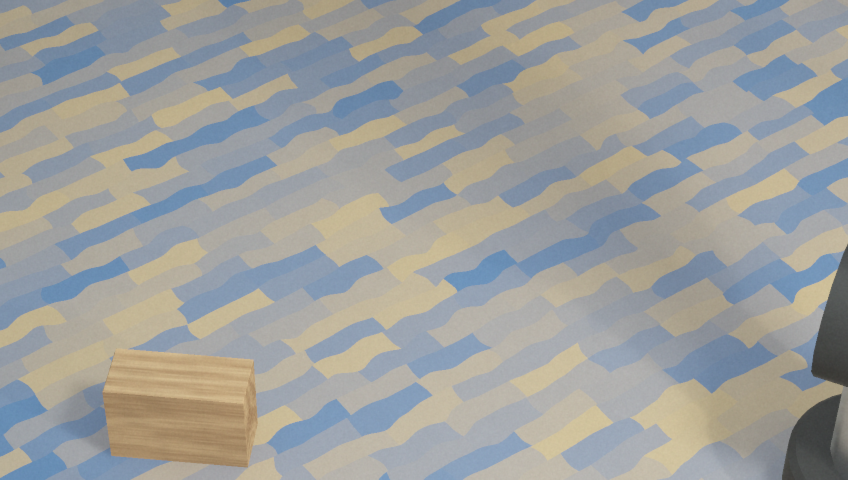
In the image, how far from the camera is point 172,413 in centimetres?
114.7

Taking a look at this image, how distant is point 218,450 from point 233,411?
3.6 centimetres

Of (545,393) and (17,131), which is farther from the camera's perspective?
(17,131)

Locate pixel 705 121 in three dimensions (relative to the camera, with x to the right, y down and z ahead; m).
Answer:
(0.200, -0.084, 1.420)

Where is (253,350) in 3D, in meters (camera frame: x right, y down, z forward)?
(-0.106, 0.069, 1.244)

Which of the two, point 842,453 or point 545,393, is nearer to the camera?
point 842,453

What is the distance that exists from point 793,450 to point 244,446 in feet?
1.038

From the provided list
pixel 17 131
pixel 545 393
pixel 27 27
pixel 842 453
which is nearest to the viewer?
pixel 842 453

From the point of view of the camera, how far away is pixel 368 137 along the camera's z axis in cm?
140.2

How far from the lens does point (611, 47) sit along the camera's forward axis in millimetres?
1484

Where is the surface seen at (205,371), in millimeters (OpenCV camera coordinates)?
(-126, 76, 1153)

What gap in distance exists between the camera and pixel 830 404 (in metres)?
1.167

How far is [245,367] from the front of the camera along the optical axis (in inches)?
45.51

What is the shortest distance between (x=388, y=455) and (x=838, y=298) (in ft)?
0.961

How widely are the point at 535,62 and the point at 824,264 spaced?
283 millimetres

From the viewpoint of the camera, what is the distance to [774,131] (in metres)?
1.412

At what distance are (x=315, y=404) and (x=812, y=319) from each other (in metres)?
0.323

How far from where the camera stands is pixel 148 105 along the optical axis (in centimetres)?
142.7

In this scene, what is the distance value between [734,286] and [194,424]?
1.215 feet

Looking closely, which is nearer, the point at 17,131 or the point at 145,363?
the point at 145,363

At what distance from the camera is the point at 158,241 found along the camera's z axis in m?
1.319

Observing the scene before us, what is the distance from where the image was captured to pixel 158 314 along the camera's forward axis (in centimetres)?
126.8

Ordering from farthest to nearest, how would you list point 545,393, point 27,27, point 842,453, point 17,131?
point 27,27, point 17,131, point 545,393, point 842,453
